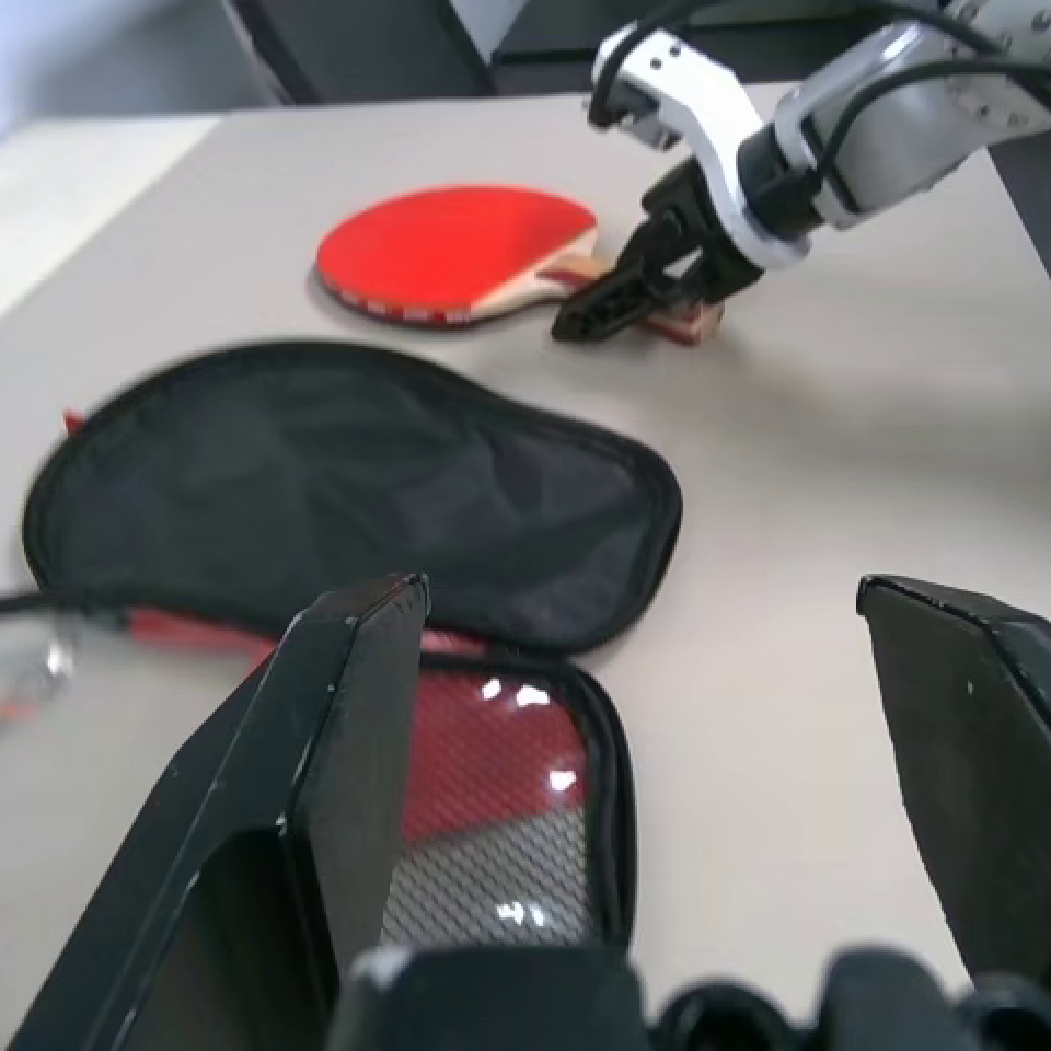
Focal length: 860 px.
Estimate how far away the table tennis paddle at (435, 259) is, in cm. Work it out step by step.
True span: about 15.5 cm
Endpoints: (326, 287), (593, 220)
Span in the image = sqrt((593 - 326)^2 + (287 - 220)^2) = 275 px
Distance = focal length * true span / span in the image = 860 * 15.5 / 275 = 48.5 cm
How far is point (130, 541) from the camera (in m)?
0.33
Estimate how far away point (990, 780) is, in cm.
7.3
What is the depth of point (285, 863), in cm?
6.0
